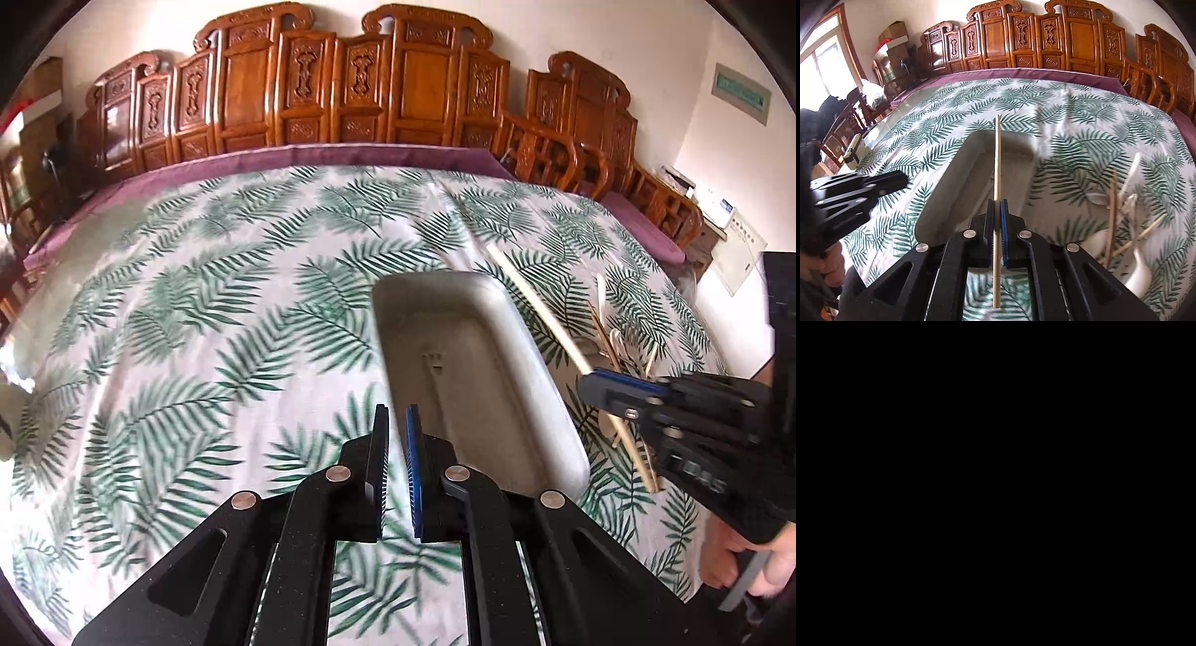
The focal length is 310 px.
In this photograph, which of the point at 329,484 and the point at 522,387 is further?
the point at 522,387

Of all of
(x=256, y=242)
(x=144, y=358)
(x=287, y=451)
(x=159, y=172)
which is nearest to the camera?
(x=287, y=451)

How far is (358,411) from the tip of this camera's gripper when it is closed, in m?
0.11

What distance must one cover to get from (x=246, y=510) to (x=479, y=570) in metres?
0.06

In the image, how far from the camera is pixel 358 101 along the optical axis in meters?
0.90

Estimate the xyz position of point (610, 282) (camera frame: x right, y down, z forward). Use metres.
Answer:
(0.341, -0.089, 0.396)

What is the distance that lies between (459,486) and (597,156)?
1.01m

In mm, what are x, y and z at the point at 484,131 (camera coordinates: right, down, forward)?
(357, -857, 1019)

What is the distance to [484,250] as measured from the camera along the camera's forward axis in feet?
1.26

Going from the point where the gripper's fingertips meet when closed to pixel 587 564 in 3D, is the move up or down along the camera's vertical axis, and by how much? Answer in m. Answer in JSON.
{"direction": "down", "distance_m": 0.018}

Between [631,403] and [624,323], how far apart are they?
0.30 meters

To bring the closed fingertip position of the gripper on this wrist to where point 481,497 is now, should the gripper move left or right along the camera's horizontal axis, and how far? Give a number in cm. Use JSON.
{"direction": "right", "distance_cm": 2.2}

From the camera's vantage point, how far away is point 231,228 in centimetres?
37.6

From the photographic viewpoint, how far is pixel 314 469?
200mm

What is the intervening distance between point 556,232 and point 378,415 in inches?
19.92

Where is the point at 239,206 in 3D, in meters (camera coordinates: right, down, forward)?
(-0.256, -0.214, 0.416)

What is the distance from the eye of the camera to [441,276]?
266mm

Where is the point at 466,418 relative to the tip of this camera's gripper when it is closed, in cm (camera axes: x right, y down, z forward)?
(5.6, 3.0, 10.6)

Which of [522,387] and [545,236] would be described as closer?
[522,387]

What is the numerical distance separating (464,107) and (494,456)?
1268mm

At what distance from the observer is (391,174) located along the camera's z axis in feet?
1.73

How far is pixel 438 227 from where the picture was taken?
0.41 metres

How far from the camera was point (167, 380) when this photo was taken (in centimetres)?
22.4

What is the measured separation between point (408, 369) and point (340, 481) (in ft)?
0.61

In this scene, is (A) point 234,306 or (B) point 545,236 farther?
(B) point 545,236

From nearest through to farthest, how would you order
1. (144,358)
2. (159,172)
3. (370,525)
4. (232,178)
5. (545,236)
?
(370,525) < (144,358) < (545,236) < (232,178) < (159,172)

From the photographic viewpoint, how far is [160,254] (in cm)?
33.2
